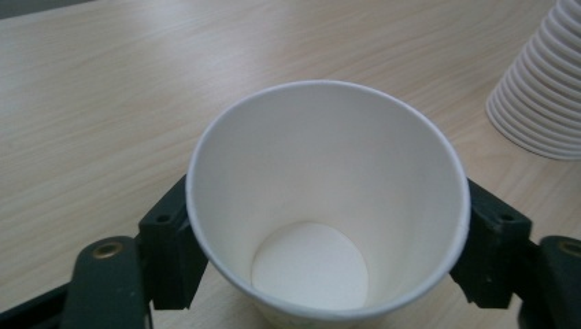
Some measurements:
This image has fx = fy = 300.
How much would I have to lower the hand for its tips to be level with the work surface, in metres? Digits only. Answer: 0.049
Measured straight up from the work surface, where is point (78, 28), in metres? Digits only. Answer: 0.000
